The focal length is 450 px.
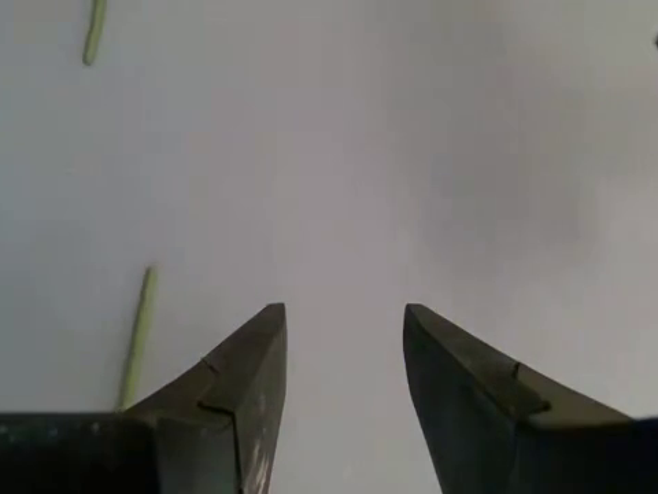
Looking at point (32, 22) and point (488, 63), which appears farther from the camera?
point (488, 63)

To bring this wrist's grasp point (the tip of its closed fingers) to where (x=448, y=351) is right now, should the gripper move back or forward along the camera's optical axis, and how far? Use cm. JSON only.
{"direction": "back", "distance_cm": 3.1}

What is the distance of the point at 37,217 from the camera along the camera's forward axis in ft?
0.621

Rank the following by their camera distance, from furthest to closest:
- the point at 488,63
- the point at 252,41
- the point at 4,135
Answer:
the point at 488,63 → the point at 252,41 → the point at 4,135

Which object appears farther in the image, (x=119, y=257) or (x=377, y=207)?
(x=377, y=207)

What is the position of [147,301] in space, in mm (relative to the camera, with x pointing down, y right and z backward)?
(25, -85, -201)

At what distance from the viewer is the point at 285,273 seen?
0.223 meters

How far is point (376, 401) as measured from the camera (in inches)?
9.19

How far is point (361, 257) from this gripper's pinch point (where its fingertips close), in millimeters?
128

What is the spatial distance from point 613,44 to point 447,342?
31.5 centimetres

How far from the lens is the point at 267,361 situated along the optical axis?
3.05 inches

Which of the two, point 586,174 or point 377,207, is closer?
point 377,207

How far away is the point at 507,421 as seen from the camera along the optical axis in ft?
0.197

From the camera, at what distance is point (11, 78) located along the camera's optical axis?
7.45 inches

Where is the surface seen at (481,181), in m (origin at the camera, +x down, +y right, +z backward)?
(-0.038, 0.090, -0.263)

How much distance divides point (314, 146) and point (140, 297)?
0.115 m

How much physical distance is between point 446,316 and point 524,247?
6.7cm

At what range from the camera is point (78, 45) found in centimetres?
19.8

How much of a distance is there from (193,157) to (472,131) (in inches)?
6.31

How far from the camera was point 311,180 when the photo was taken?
0.758ft

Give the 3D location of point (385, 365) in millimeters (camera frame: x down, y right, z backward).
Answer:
(63, 30, -237)

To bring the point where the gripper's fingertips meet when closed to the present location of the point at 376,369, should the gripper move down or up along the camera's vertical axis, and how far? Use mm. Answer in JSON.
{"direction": "down", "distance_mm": 46}

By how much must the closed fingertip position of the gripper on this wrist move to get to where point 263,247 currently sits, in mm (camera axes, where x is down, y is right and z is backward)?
(-18, -38, -111)

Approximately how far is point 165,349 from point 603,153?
0.292 meters

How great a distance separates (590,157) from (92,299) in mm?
302

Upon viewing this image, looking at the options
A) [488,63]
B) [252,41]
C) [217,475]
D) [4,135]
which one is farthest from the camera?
[488,63]

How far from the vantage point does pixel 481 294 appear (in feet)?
0.847
